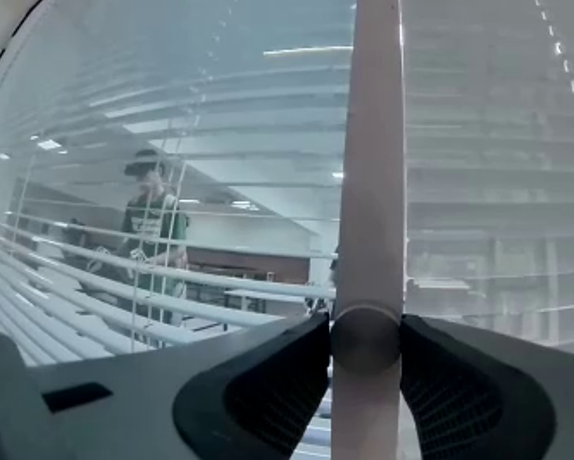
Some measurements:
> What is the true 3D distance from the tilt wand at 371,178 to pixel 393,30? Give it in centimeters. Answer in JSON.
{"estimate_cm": 9.6}
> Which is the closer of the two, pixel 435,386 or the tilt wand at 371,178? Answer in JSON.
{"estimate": "pixel 435,386"}
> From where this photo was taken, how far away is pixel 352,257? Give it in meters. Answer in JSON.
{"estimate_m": 0.115}
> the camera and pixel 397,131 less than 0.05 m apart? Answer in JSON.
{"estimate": false}
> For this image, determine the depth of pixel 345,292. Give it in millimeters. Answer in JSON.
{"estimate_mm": 114}
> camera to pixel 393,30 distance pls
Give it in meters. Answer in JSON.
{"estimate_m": 0.116}
